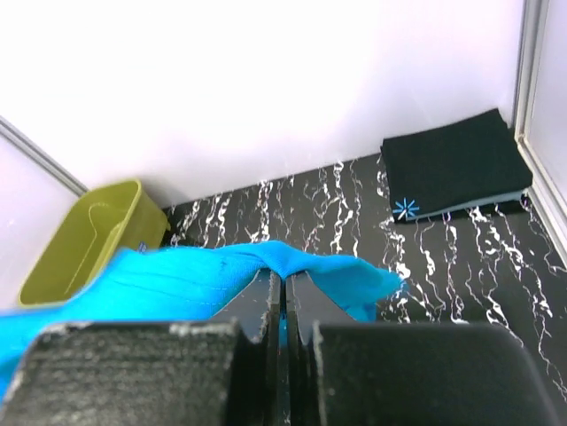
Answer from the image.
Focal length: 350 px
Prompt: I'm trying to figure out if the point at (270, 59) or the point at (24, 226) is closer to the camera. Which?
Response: the point at (270, 59)

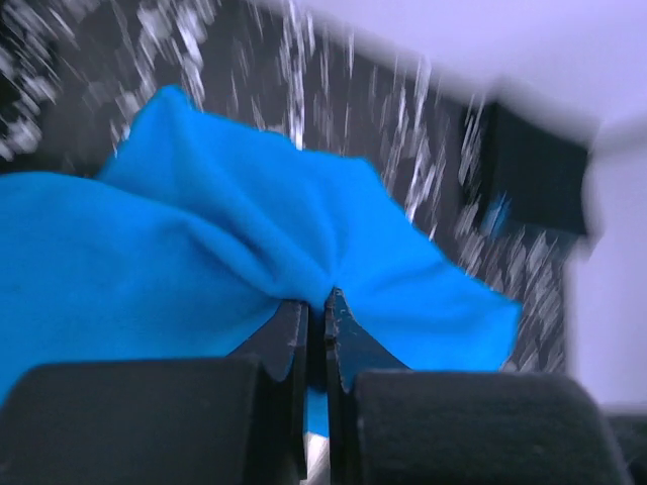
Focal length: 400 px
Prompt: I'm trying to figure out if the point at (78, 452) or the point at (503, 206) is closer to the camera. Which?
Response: the point at (78, 452)

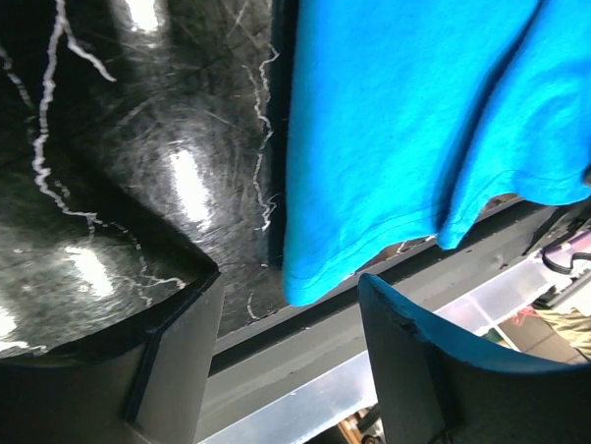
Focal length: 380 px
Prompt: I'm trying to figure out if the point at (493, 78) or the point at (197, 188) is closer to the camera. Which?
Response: the point at (197, 188)

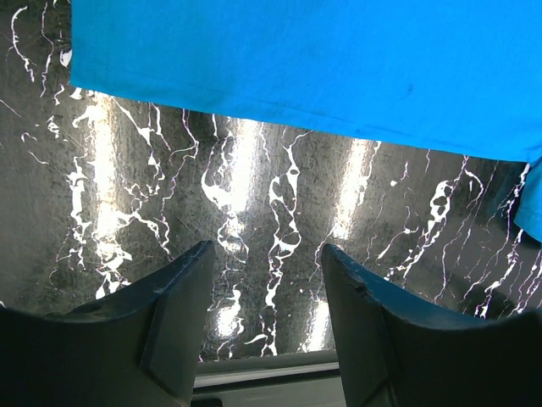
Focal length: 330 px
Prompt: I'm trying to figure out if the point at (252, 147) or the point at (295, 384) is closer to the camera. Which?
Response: the point at (252, 147)

